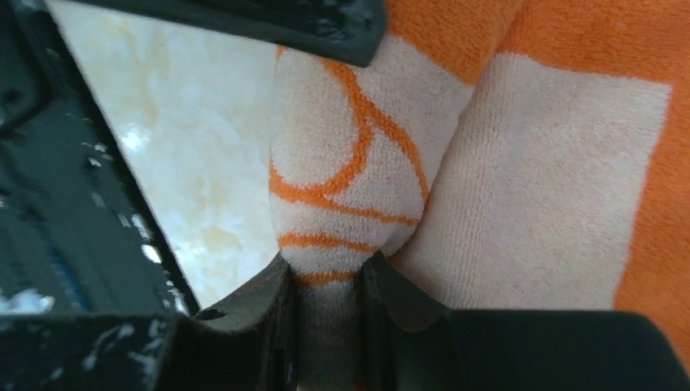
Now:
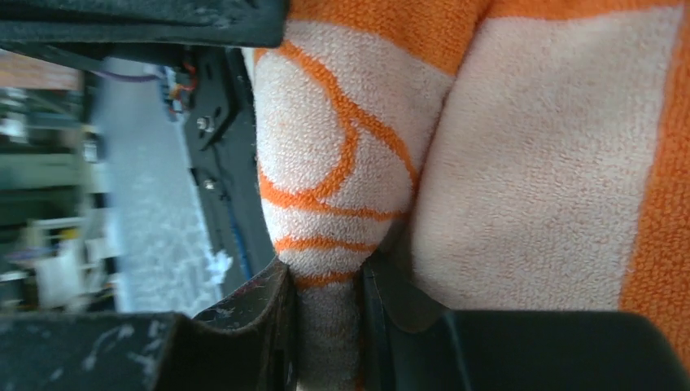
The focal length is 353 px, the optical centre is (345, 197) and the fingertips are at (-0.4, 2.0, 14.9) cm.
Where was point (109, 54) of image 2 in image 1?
out of view
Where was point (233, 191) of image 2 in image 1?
[49, 207]
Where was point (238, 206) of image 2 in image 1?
[60, 227]
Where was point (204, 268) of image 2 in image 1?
out of view
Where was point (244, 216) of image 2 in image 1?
[73, 239]
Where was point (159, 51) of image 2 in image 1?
out of view
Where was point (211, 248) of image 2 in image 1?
[1, 290]
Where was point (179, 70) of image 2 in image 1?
out of view
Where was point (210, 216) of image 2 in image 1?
[0, 245]
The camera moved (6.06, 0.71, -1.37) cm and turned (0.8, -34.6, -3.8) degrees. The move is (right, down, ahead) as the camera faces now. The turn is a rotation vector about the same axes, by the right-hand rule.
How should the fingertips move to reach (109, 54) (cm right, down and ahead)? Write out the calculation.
Same point in image 1: out of view, so can't triangulate
Estimated depth ≈ 24.8 cm
Right of the camera ≈ -16.8 cm
Down from the camera ≈ -10.2 cm
Offset = (right, down, depth) - fingertips = (-16.8, -10.2, 24.8) - (-0.4, 2.0, 14.9) = (-16.4, -12.2, 9.9) cm
Between the fingers? no
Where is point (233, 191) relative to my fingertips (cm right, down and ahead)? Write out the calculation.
Same point in image 1: (49, 207)
Lens distortion: small
With the camera's turn undone = (49, 207) rotated by (-0.8, 34.6, 3.8) degrees = (311, 200)
Parallax in x = 311 - 233 = 78 px
Pixels from centre = 311 - 345 = -34 px
Depth = (focal length × move right - pixels from centre × move ahead) / parallax = (353 × 6.06 - (-34) × (-1.37)) / 78 = (2139.18 - 46.58) / 78 = 2092.6 / 78 = 26.8 cm
Right of the camera = (x - centre x) × depth / focal length = (233 - 345) × 26.8 / 353 = -8.5 cm
Down from the camera = (y - centre y) × depth / focal length = (191 - 197) × 26.8 / 353 = -0.5 cm
Offset = (right, down, depth) - fingertips = (-8.5, -0.5, 26.8) - (-0.4, 2.0, 14.9) = (-8.1, -2.5, 11.9) cm
Between the fingers? no
